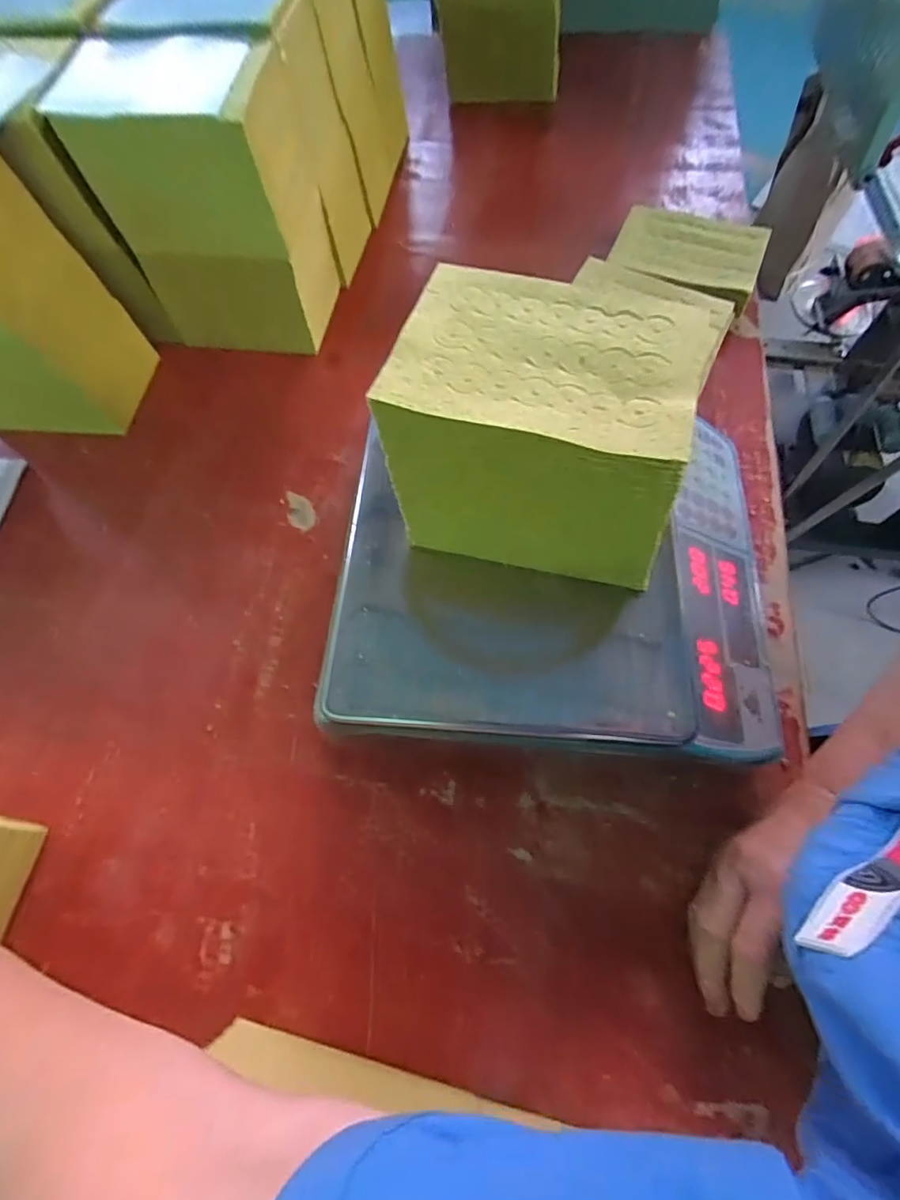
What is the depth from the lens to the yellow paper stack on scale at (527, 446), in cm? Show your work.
Edges: (600, 260), (509, 566)
True size parallel to the image plane ≈ 19.8 cm
Apparent size = √((600 - 509)² + (566 - 260)²) = 319 px
Focal length ≈ 520 px
Distance = focal length · true size / apparent size = 520 · 19.8 / 319 = 32.3 cm
